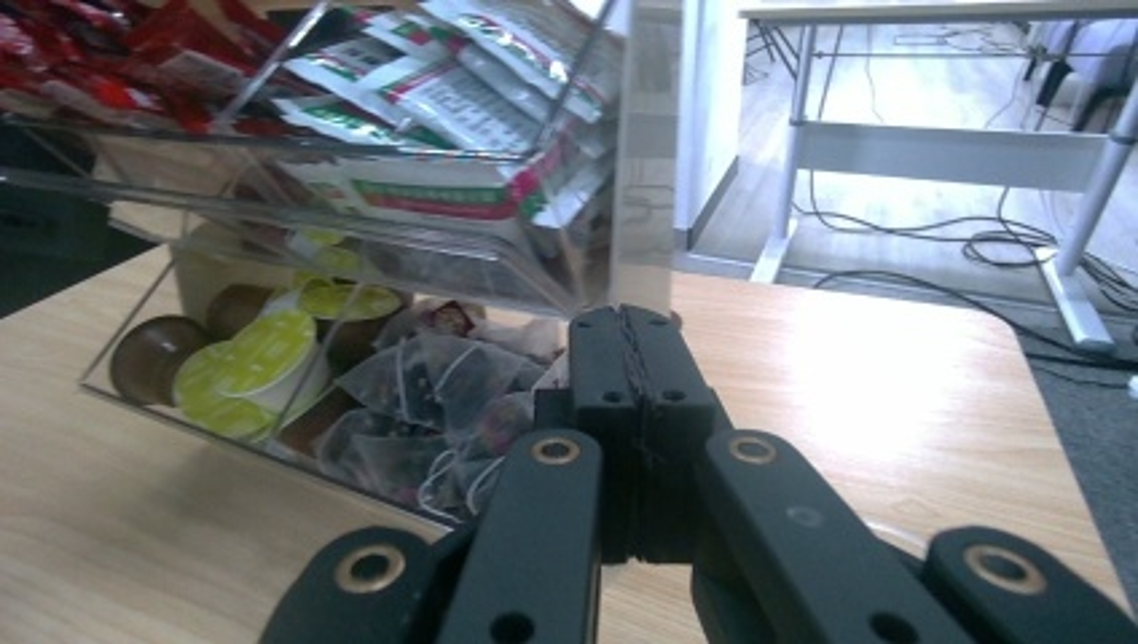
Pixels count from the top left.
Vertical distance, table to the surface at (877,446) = 0 millimeters
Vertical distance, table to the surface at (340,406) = 63 millimeters
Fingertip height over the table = 183 millimeters
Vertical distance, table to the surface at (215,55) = 225 millimeters
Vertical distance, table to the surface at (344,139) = 200 millimeters
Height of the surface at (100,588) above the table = 0 millimeters
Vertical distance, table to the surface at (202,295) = 91 millimeters
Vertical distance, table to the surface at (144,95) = 214 millimeters
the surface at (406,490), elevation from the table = 55 millimeters
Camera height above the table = 250 millimeters
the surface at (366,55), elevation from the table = 222 millimeters
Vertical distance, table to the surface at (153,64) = 224 millimeters
